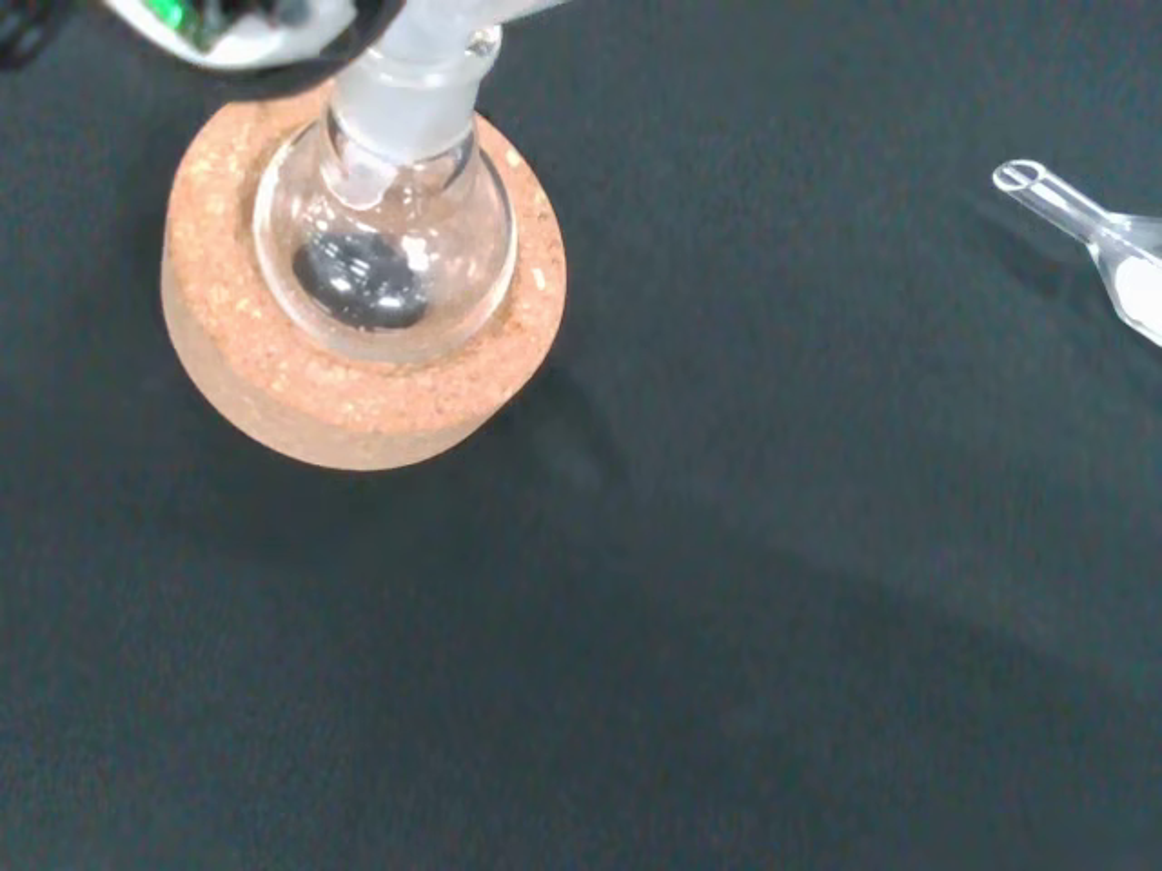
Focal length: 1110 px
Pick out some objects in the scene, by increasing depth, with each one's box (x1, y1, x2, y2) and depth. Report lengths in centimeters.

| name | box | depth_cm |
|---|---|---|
| round cork ring | [162, 89, 566, 470] | 20.4 |
| clear glass adapter | [993, 160, 1162, 345] | 33.6 |

